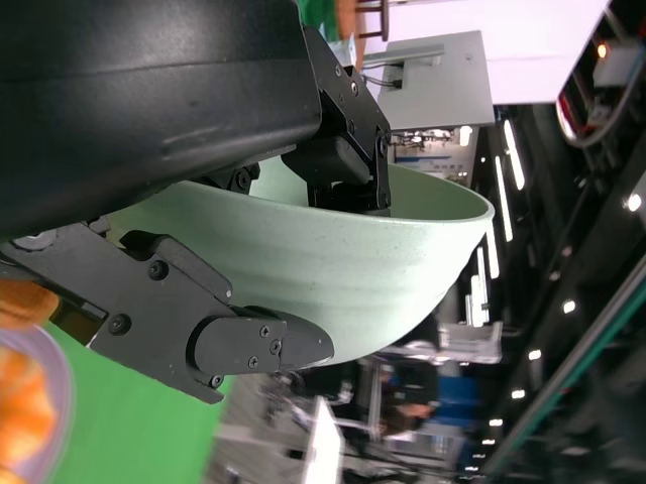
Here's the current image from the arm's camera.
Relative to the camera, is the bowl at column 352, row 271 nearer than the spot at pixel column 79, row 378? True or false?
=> true
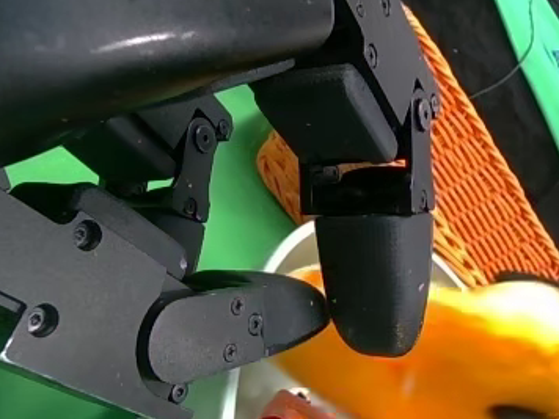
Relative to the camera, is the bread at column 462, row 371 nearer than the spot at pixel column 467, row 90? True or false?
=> true
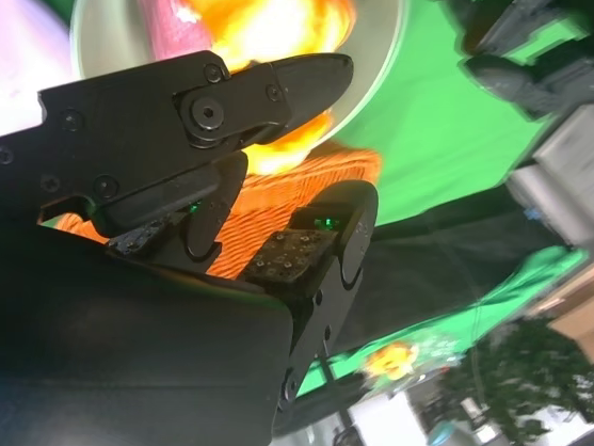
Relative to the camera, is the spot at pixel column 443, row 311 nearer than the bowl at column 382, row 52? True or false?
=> false
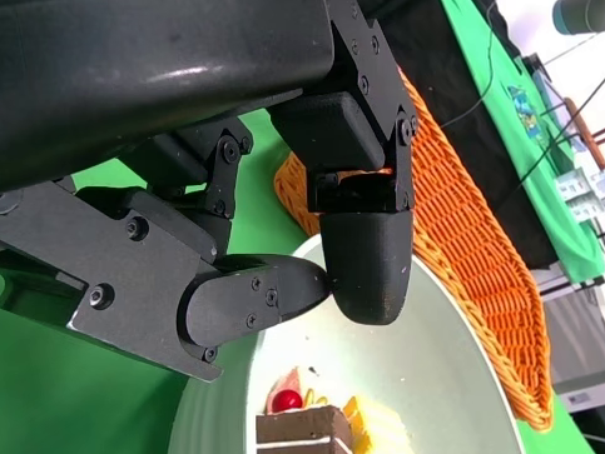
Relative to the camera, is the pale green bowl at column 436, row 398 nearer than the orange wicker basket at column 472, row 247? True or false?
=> true
